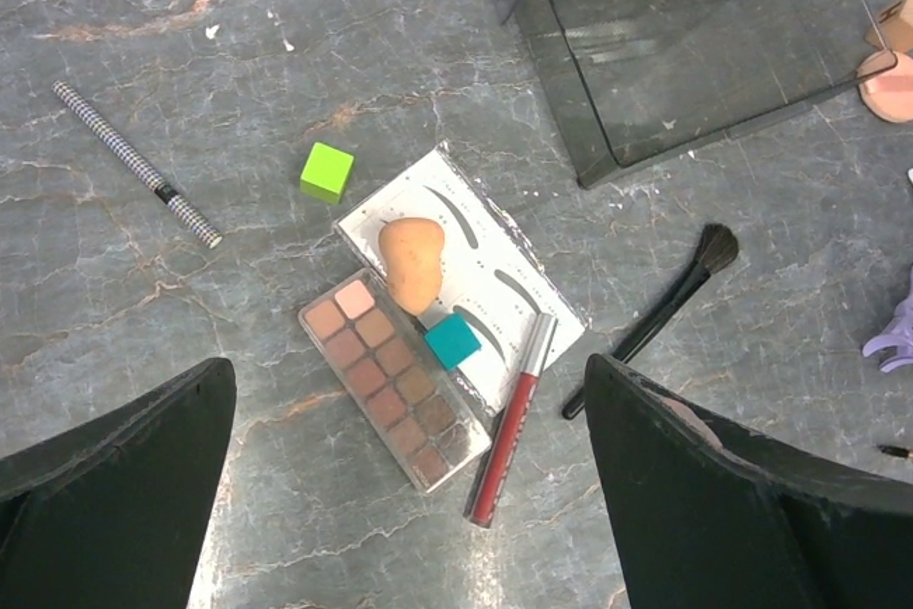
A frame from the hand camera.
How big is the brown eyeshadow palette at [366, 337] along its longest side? around 12.9 cm
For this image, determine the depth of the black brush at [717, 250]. I'd say 41.0 cm.
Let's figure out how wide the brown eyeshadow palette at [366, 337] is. Something like 5.1 cm.
